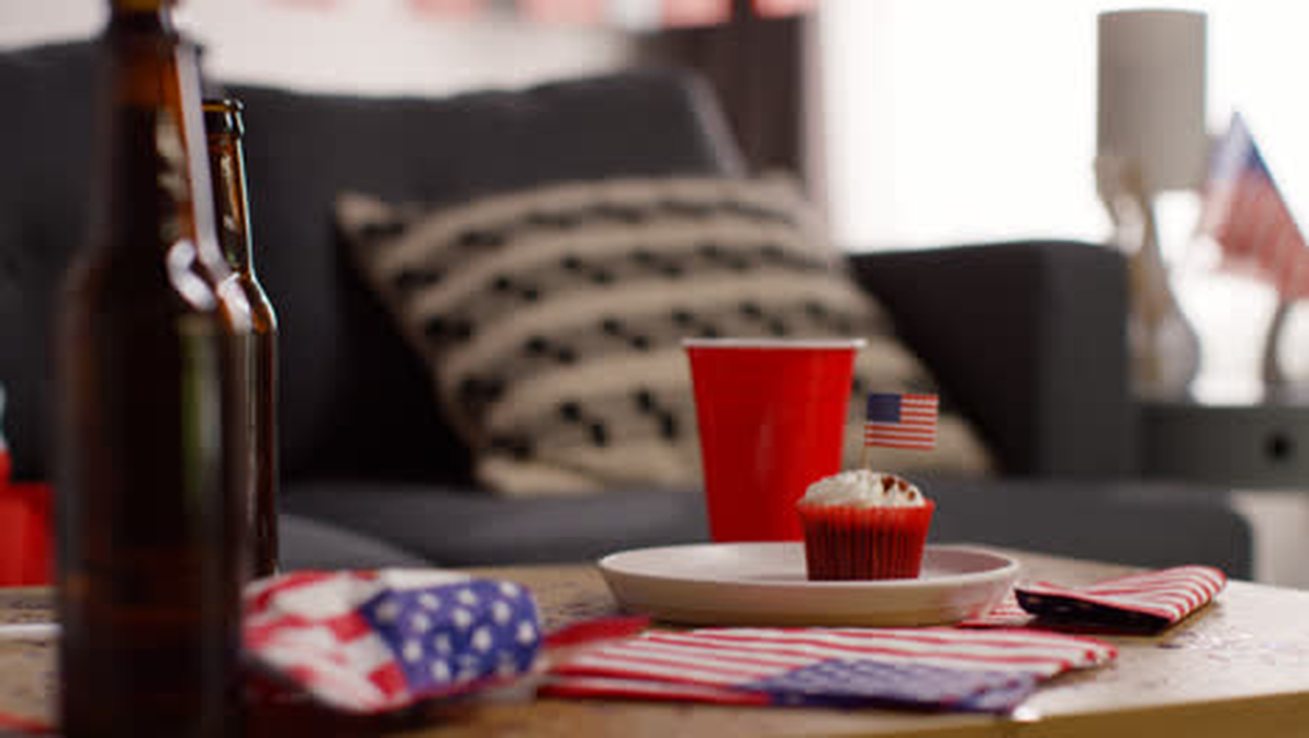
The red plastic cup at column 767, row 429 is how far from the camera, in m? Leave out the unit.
1.291

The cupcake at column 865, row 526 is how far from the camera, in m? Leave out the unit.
1.169

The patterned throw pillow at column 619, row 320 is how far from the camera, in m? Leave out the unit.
2.170

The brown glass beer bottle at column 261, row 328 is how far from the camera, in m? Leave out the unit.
1.139

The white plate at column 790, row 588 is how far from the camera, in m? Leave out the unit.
1.098

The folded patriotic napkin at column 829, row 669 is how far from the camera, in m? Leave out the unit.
0.981

